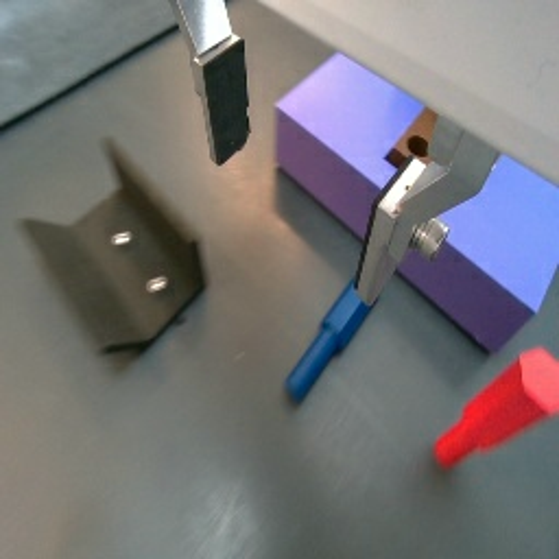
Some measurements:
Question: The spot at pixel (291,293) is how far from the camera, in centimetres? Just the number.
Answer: 28.2

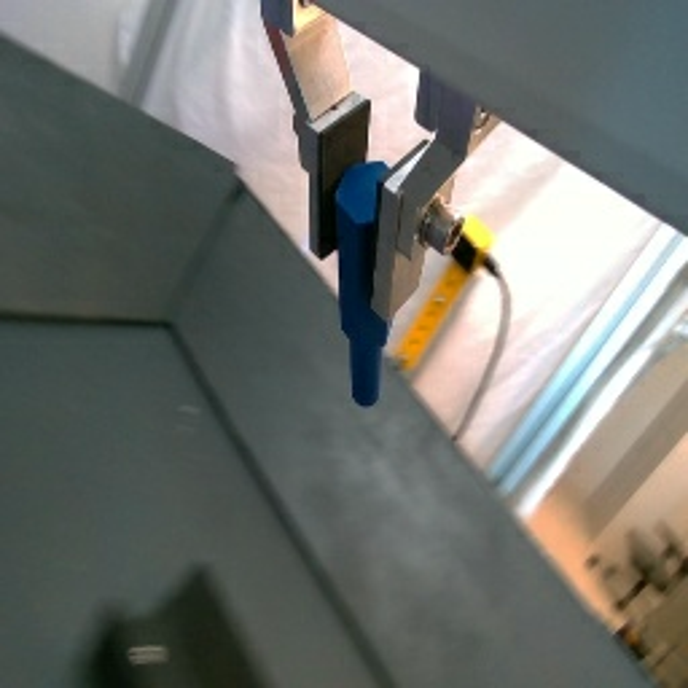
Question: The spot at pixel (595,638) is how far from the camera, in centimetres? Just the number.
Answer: 43.7

